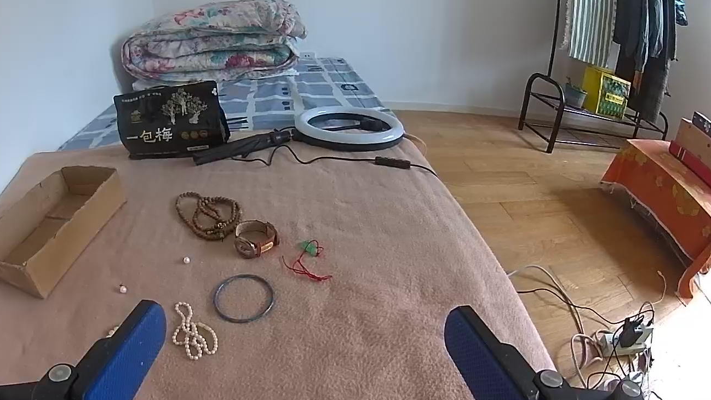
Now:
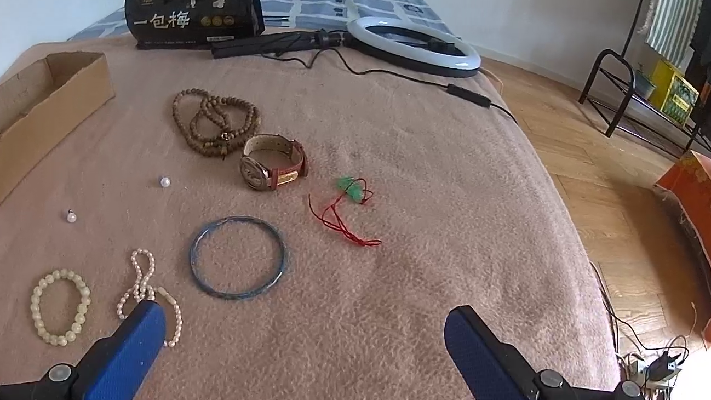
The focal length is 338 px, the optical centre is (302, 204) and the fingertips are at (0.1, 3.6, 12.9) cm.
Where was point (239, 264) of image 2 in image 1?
[246, 302]
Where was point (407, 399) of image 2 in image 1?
[361, 361]
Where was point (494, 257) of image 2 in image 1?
[412, 273]
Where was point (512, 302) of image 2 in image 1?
[428, 298]
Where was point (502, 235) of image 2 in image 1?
[417, 260]
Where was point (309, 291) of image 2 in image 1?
[291, 311]
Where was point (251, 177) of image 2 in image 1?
[243, 250]
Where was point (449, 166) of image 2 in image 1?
[376, 222]
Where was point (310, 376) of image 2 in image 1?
[300, 356]
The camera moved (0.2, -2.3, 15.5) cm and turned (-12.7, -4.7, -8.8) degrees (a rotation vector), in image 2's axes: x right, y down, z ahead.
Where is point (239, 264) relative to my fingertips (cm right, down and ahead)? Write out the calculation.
Same point in image 1: (246, 302)
Lens distortion: too large to triangulate
Depth: about 23.4 cm
Right of the camera = (x - centre x) * depth / focal length = (239 - 302) * 23.4 / 338 = -4.4 cm
Down from the camera = (y - centre y) * depth / focal length = (264 - 204) * 23.4 / 338 = 4.2 cm
From the fingertips = (right, down, depth) - fingertips = (-4.4, 4.2, 23.4) - (0.1, 3.6, 12.9) = (-4.5, 0.6, 10.5) cm
Between the fingers? no
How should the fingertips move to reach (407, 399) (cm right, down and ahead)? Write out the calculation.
Same point in image 1: (361, 361)
Lens distortion: too large to triangulate
Depth: about 17.2 cm
Right of the camera: about 6.3 cm
Down from the camera: about 11.7 cm
From the fingertips = (right, down, depth) - fingertips = (6.3, 11.7, 17.2) - (0.1, 3.6, 12.9) = (6.2, 8.1, 4.3) cm
Between the fingers? no
